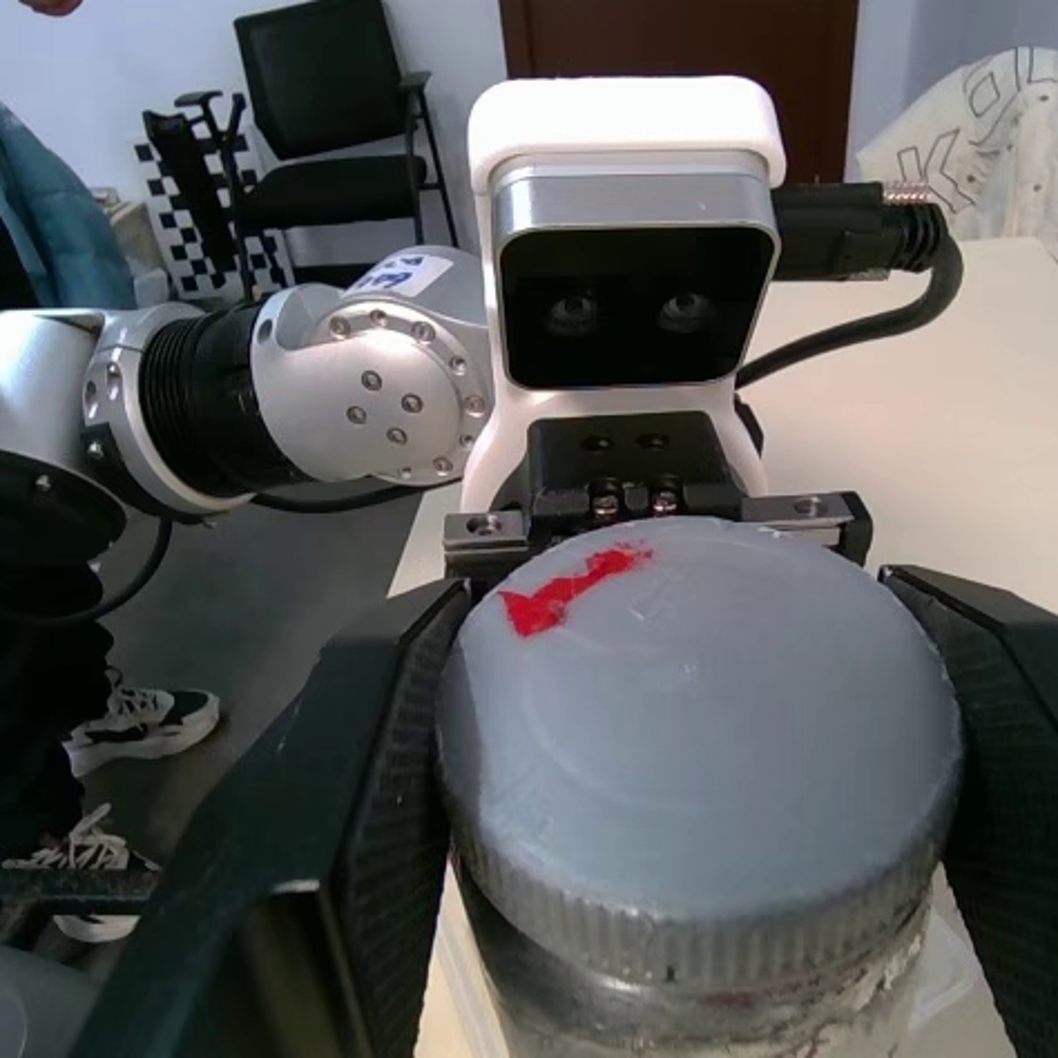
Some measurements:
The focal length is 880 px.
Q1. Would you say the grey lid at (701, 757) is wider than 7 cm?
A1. Nope

